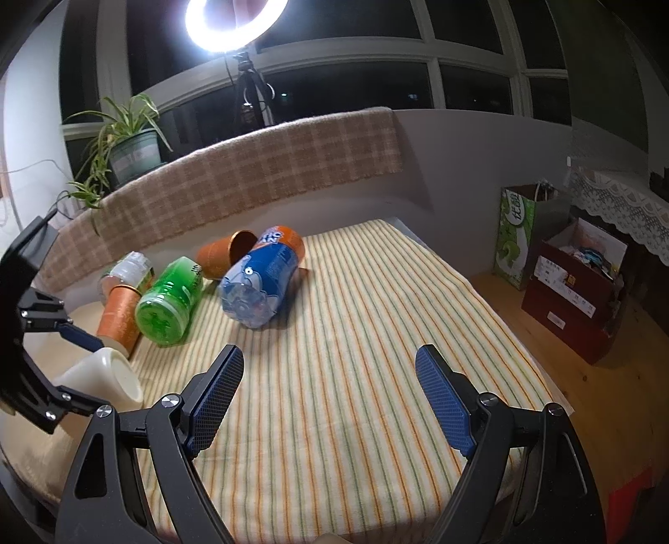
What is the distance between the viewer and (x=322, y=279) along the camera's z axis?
0.32 m

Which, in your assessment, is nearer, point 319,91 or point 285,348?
point 285,348

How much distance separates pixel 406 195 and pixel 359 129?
0.16 metres

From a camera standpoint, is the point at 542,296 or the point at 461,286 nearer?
the point at 461,286

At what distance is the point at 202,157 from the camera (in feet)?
1.18

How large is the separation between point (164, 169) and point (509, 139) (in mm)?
742

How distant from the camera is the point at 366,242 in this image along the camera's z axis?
372 mm

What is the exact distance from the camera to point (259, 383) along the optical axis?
0.20 m

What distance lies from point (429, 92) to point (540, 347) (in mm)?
1278

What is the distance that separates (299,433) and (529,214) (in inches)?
23.53

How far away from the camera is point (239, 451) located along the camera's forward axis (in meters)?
0.15

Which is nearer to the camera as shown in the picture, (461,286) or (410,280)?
(461,286)

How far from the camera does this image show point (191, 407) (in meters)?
0.07

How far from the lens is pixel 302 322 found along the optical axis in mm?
256

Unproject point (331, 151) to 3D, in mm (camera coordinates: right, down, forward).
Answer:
(3, -218, 404)

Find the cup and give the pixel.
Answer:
(102, 374)

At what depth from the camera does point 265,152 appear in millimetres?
382

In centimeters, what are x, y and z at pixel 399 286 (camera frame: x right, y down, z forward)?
(7.5, 0.8, 27.5)
